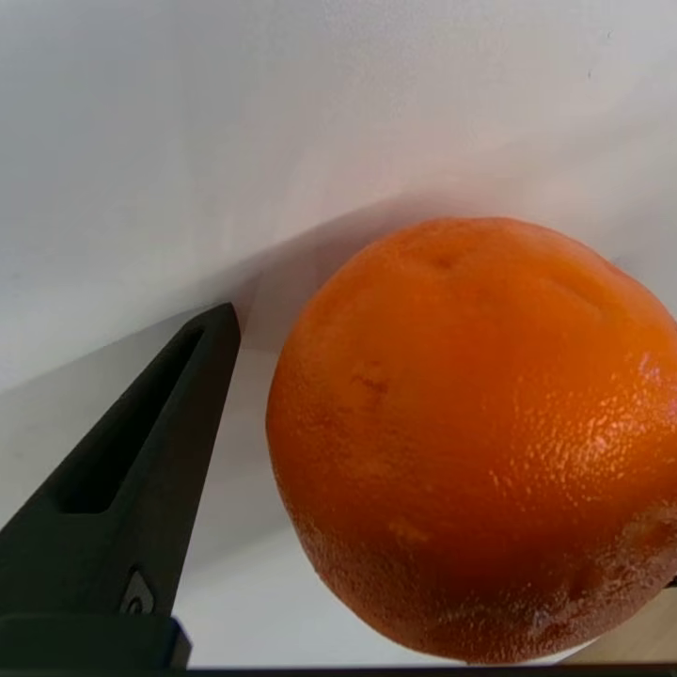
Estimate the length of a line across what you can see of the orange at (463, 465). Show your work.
True span ≈ 6.3 cm
Endpoints: (335, 594), (642, 286)
Span in pixels = √((642 − 335)² + (594 − 286)²) = 435 px
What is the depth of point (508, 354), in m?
0.081
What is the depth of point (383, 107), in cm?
11.3
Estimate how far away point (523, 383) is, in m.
0.079
